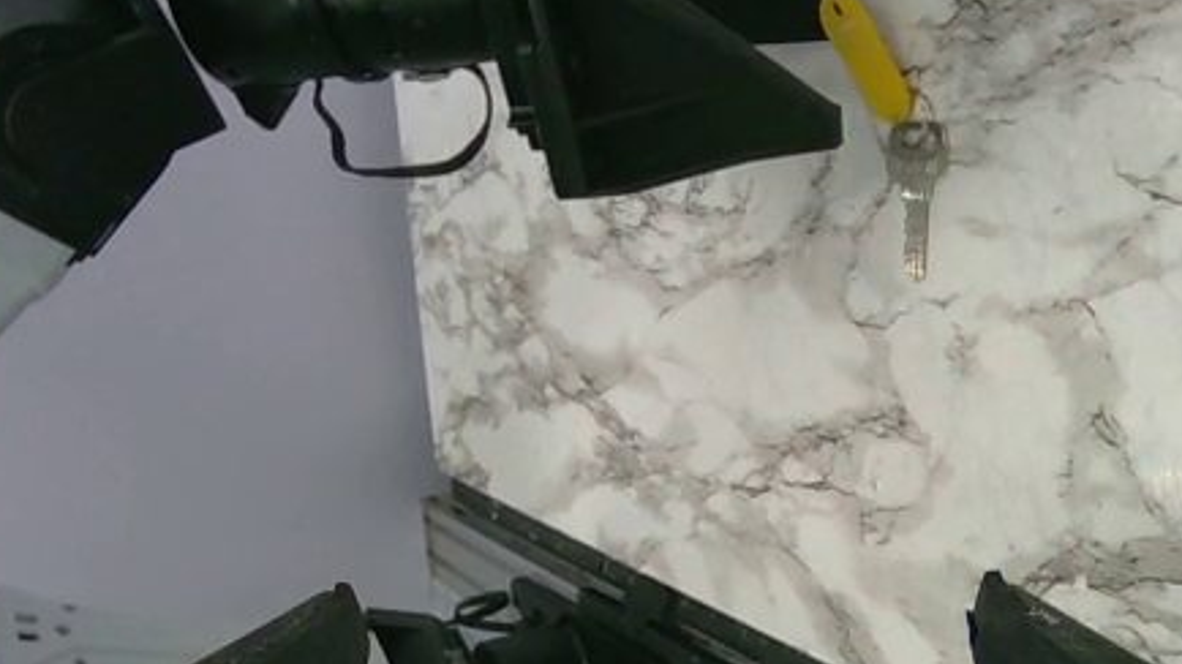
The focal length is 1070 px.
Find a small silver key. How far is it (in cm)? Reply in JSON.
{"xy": [916, 153], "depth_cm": 36.4}
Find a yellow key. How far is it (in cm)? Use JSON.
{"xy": [845, 17], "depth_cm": 36.3}
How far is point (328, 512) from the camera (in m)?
0.854
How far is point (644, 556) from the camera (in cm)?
58.4
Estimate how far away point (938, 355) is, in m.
0.373
